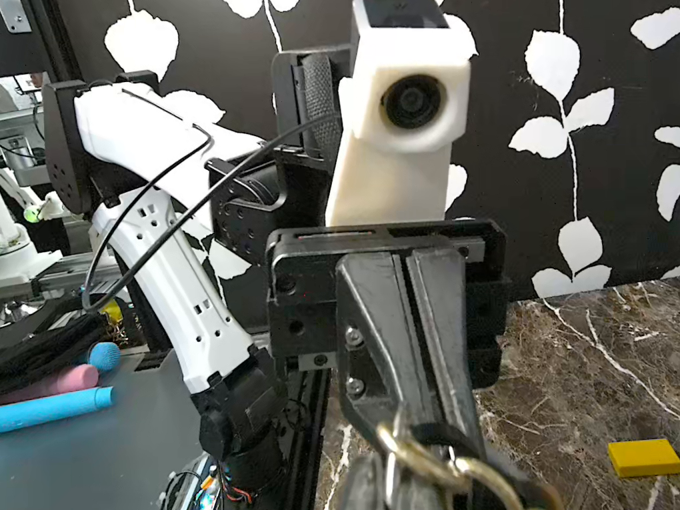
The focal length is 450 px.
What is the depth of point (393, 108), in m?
0.132
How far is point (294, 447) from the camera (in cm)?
54.4
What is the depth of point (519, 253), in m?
0.774
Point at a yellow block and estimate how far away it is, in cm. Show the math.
Pixel: (651, 457)
Edge pixels: (611, 460), (677, 456)
Size in pixels = √((677 − 611)² + (460 − 456)²) = 66 px
Physical size ≈ 6.3 cm
Depth = focal length × physical size ÷ size in pixels = 450 × 6.3 ÷ 66 = 43.0 cm
